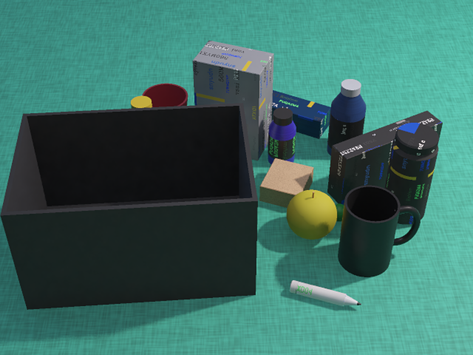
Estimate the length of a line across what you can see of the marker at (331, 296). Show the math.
True size ≈ 9.4 cm
Opposite edges: (291, 285), (361, 304)
Size in pixels = √((361 - 291)² + (304 - 285)²) = 73 px
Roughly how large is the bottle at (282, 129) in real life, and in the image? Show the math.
True size ≈ 8.2 cm
Opposite edges: (281, 159), (283, 107)
Size in pixels = √((283 - 281)² + (159 - 107)²) = 52 px
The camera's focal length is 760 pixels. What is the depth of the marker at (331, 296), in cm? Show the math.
Depth = focal length × true size / size in pixels = 760 × 9.4 / 73 = 97.9 cm
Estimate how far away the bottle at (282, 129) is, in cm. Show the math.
Depth = focal length × true size / size in pixels = 760 × 8.2 / 52 = 119.8 cm
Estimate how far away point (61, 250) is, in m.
0.927
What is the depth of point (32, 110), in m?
1.327
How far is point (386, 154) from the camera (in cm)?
112.1
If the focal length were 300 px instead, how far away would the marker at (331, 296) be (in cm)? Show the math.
Depth = focal length × true size / size in pixels = 300 × 9.4 / 73 = 38.6 cm
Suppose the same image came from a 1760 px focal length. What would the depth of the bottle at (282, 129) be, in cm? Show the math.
Depth = focal length × true size / size in pixels = 1760 × 8.2 / 52 = 277.5 cm
